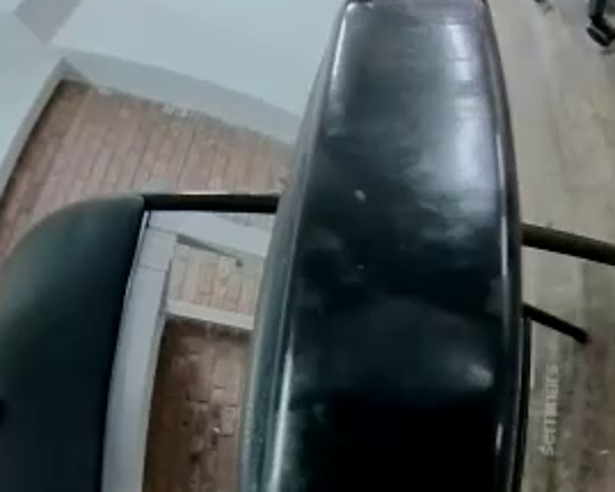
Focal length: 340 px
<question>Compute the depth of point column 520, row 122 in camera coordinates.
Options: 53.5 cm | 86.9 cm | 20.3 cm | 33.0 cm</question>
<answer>86.9 cm</answer>
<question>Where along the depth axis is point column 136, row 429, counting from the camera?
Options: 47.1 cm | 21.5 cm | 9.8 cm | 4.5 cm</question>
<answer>47.1 cm</answer>
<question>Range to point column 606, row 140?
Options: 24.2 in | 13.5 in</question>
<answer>24.2 in</answer>
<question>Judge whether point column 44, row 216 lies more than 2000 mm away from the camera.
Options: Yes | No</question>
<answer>No</answer>
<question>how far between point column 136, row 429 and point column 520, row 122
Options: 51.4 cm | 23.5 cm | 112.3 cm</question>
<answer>112.3 cm</answer>
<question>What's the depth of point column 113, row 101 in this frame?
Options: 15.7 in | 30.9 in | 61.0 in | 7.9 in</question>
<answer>61.0 in</answer>
